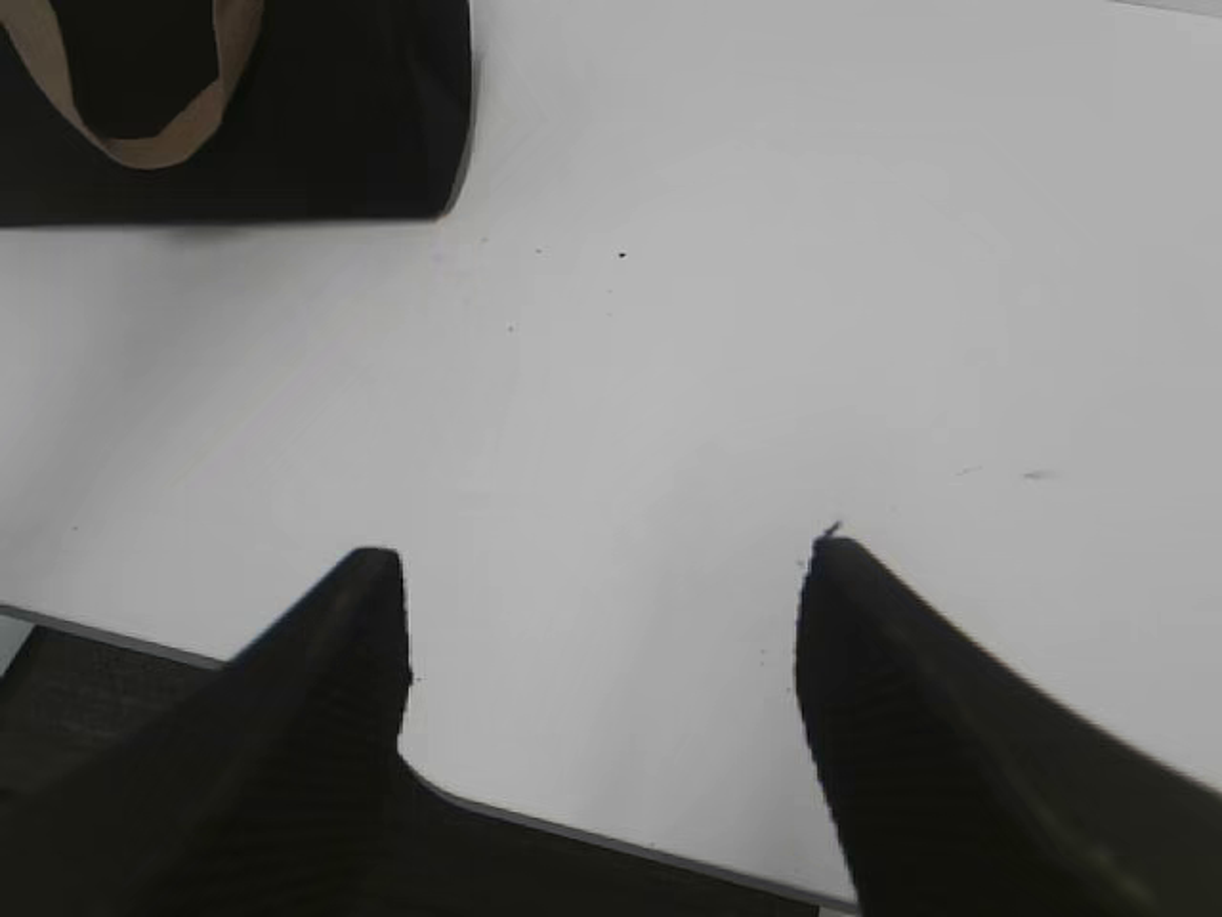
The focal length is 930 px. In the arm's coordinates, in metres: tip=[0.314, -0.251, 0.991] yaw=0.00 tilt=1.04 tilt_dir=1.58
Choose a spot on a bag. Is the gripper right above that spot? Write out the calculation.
Bag: at (268, 117)
Spot straight below the gripper: (602, 899)
Gap right in the picture ≈ -0.155 m
Gap up in the picture ≈ 0.329 m
Picture right, in the arm's axes = (cos(yaw), sin(yaw)) = (cos(0.00), sin(0.00)) = (1.000, 0.000)
Picture up, in the arm's axes = (-sin(yaw), cos(yaw)) = (0.000, 1.000)
Move = gap right · picture right + gap up · picture up = -0.155 · (1.000, 0.000) + 0.329 · (0.000, 1.000) = (-0.155, 0.329) m
Goal = tip + move = (0.314, -0.251) + (-0.155, 0.329) = (0.159, 0.078) m
Distance to move = √((-0.155)² + 0.329²) = 0.364 m
Lined up (within 0.02 m)? 0.364 ≥ 0.02, so no
